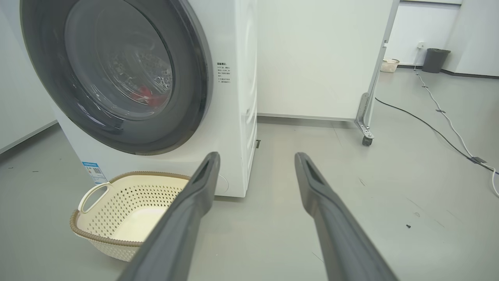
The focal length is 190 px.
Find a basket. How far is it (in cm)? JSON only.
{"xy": [120, 219], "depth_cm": 59.8}
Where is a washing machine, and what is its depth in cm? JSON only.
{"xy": [144, 63], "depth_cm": 51.2}
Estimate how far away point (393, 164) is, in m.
0.885
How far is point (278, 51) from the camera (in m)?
0.946
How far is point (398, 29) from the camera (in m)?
2.291
